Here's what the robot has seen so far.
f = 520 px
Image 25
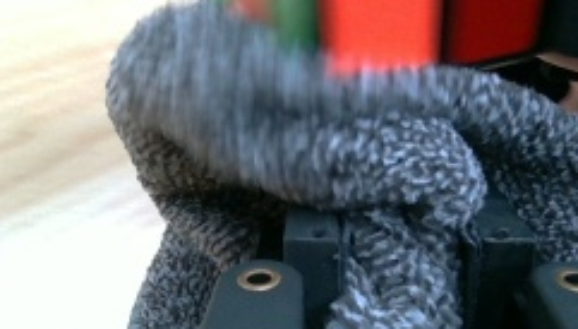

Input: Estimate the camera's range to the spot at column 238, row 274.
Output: Roughly 3.0 in
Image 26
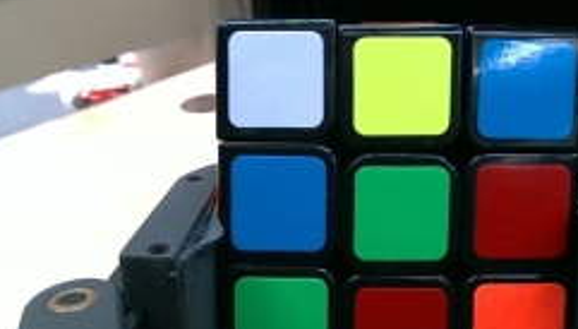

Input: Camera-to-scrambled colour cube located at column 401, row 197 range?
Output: Roughly 3.4 in
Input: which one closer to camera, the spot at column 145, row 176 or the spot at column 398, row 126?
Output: The spot at column 398, row 126
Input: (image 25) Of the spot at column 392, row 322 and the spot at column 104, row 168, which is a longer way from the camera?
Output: The spot at column 104, row 168
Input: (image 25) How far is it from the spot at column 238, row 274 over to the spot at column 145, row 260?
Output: Roughly 4.4 in
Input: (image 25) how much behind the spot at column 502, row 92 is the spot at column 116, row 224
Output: Roughly 3.8 in
